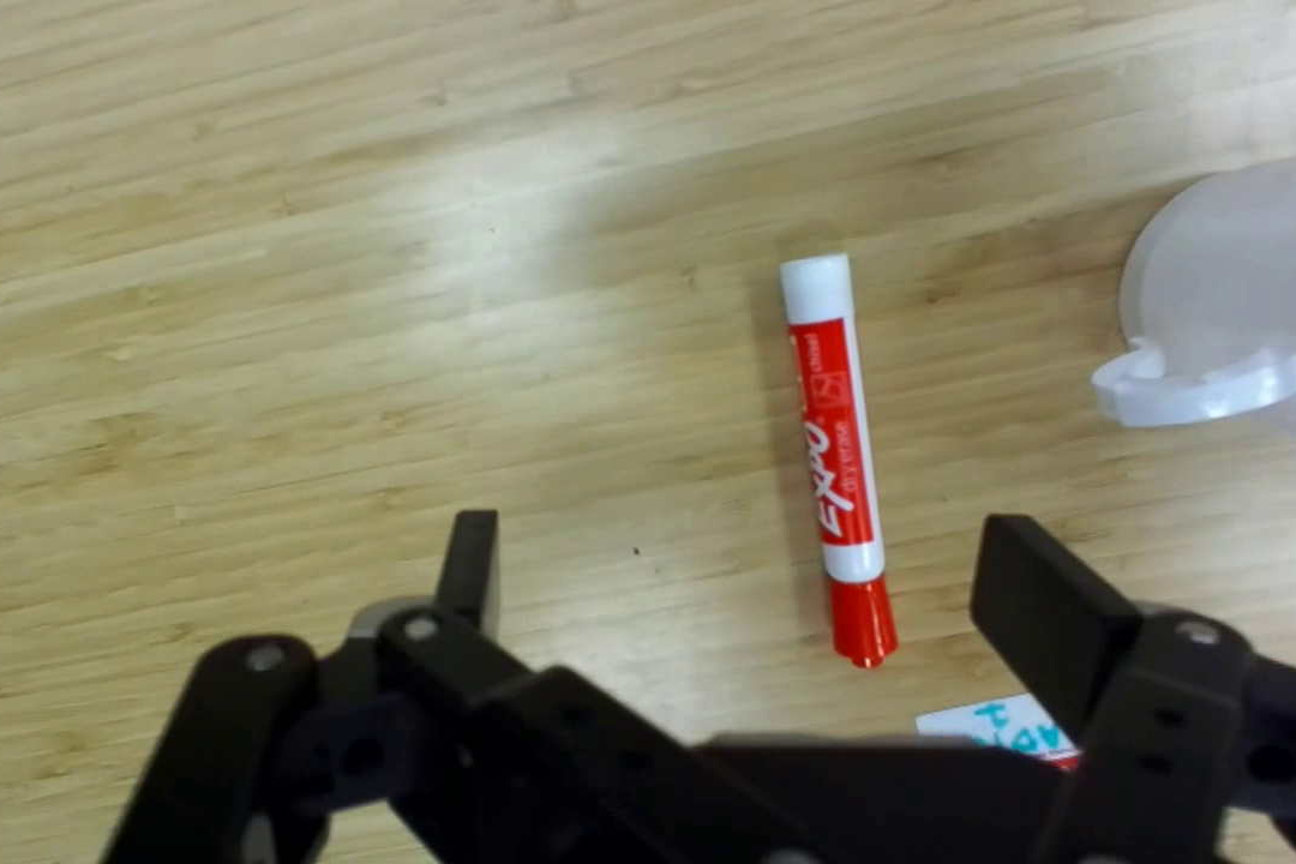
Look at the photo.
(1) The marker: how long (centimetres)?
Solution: Around 11.9 cm.
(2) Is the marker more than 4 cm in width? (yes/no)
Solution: No.
